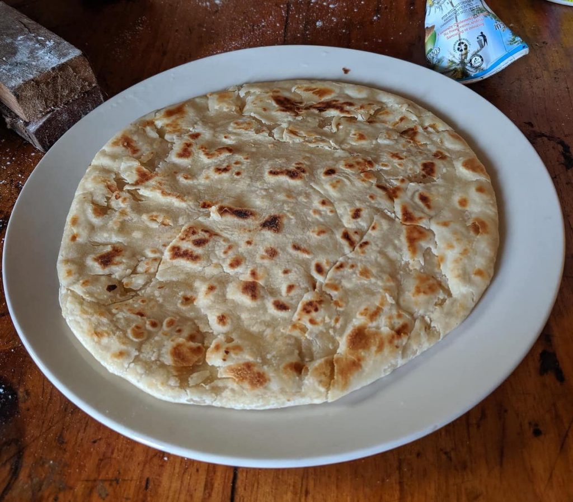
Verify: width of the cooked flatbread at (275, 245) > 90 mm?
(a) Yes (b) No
(a)
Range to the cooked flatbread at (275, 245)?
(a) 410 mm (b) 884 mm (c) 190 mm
(a)
